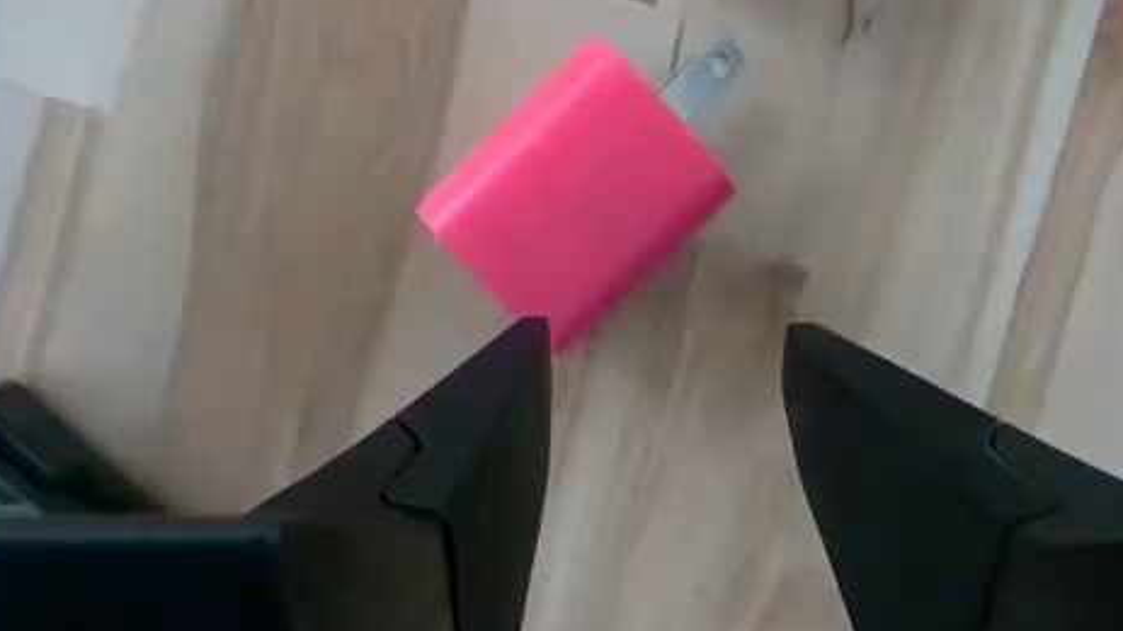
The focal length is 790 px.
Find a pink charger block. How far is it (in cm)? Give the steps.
Position in the image: (578, 190)
Opposite edges: (485, 287), (668, 109)
Size in the image = sqrt((668 - 485)^2 + (287 - 109)^2) = 255 px
Real size ≈ 4.0 cm
Distance from the camera = focal length * real size / size in the image = 790 * 4.0 / 255 = 12.4 cm
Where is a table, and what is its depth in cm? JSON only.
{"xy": [178, 76], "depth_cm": 14.7}
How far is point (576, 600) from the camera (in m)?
0.16
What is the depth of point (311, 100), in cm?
15.1
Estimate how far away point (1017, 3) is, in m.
0.17
